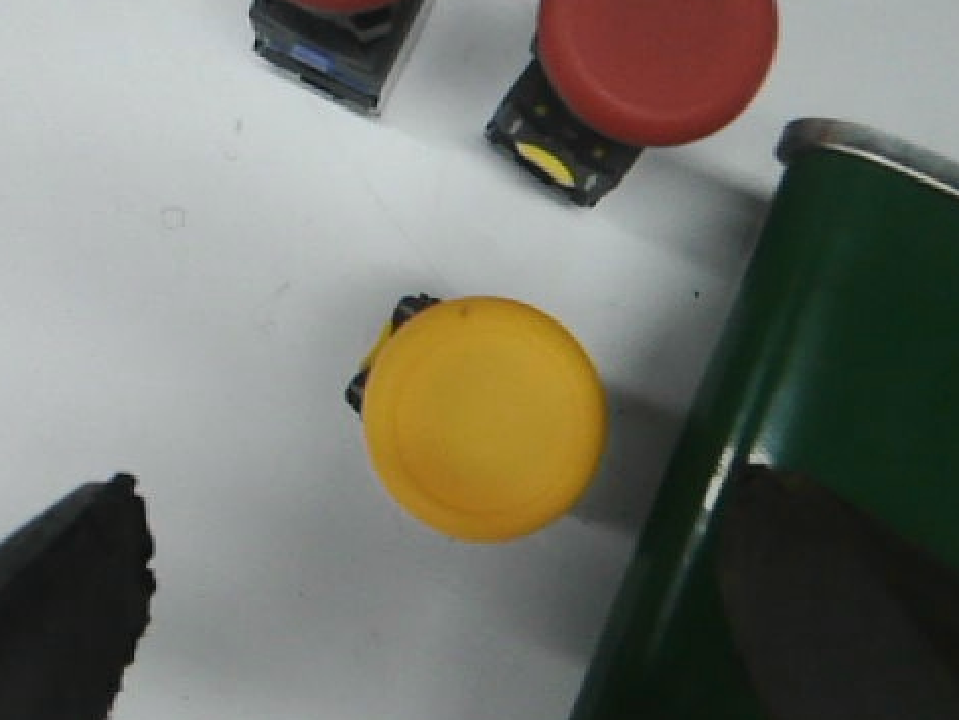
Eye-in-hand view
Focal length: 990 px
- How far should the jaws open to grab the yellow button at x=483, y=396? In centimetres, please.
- Probably around 3.8 cm.
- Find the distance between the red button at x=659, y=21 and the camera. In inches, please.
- It's about 6.2 in away.
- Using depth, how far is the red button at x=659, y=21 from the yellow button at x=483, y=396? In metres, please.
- About 0.066 m, straight-line.
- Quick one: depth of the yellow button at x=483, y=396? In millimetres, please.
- Maybe 155 mm.
